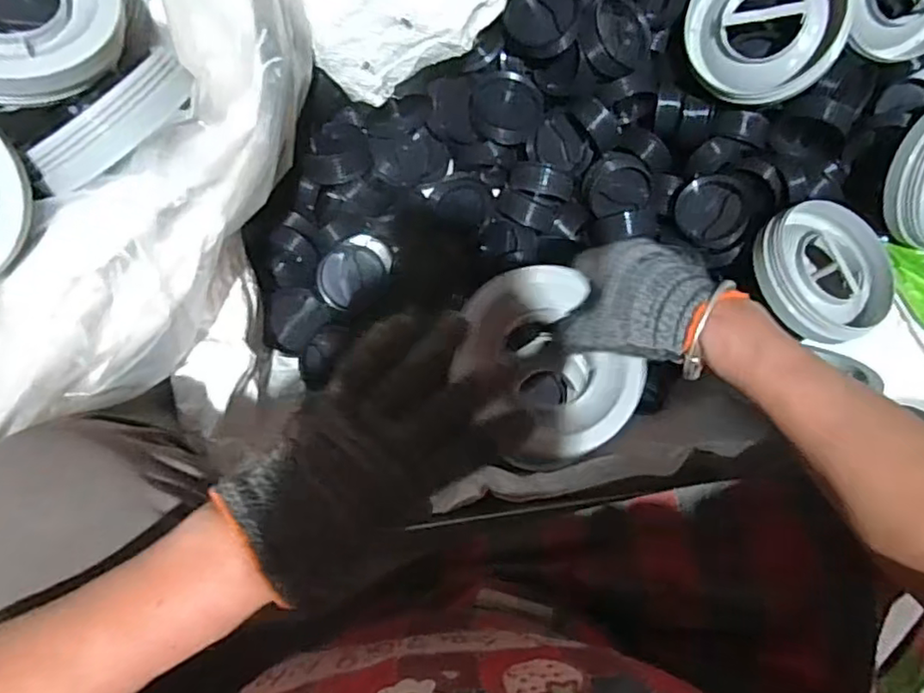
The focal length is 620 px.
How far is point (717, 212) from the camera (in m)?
0.604
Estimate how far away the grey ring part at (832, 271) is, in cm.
58.2
